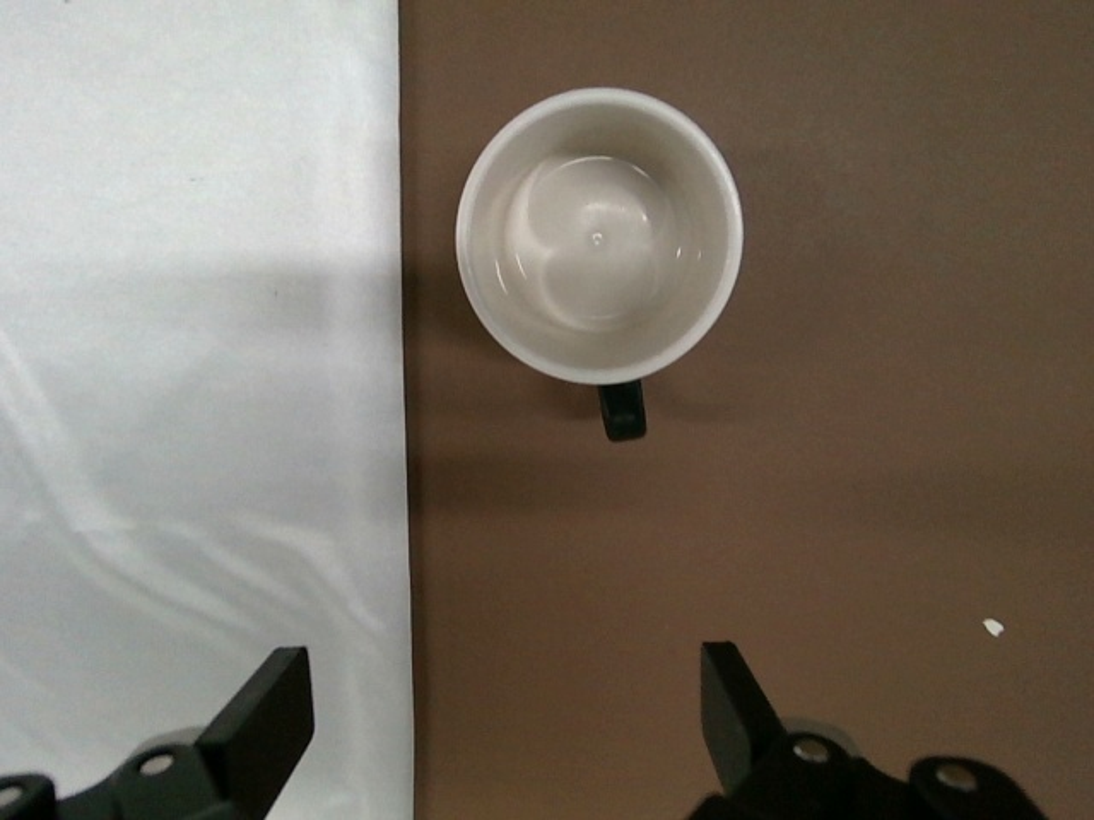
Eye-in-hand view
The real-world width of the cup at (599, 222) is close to 94 millimeters.
